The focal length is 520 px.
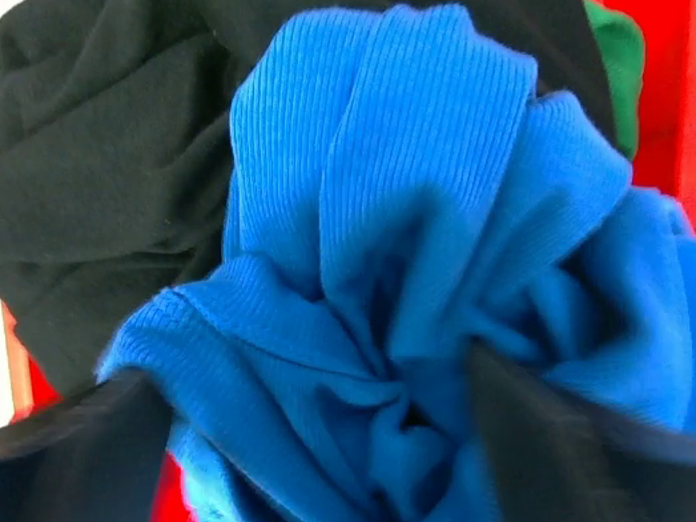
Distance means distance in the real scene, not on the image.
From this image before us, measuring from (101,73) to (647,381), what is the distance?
0.16 m

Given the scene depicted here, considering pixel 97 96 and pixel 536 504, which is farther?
pixel 97 96

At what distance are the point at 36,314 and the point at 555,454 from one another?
0.18 meters

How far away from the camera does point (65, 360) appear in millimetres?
191

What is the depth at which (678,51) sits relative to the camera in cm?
18.2

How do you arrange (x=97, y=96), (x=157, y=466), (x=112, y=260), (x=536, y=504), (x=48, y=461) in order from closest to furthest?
1. (x=48, y=461)
2. (x=536, y=504)
3. (x=157, y=466)
4. (x=97, y=96)
5. (x=112, y=260)

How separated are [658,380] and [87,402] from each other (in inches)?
4.43

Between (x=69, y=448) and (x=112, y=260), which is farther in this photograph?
(x=112, y=260)

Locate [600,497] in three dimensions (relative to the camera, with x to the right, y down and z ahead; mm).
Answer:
(35, 33, 72)

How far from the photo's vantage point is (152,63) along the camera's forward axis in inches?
5.85

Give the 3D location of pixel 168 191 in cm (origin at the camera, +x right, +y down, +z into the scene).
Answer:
(-5.4, -2.1, 15.4)

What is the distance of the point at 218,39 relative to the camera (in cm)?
14.4

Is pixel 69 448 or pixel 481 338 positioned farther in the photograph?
pixel 481 338

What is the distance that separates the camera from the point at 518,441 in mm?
102

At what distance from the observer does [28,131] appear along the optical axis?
162 millimetres

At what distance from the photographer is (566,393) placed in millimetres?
99

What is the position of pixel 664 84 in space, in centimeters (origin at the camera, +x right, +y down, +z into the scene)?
(11.2, -6.3, 19.0)

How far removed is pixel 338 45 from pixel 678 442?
0.10m

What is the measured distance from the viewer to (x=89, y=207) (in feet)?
0.53

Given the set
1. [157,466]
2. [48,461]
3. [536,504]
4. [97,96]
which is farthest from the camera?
[97,96]

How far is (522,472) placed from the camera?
10.0 centimetres

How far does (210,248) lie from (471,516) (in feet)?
0.35

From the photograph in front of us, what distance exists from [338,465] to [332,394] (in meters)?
0.02
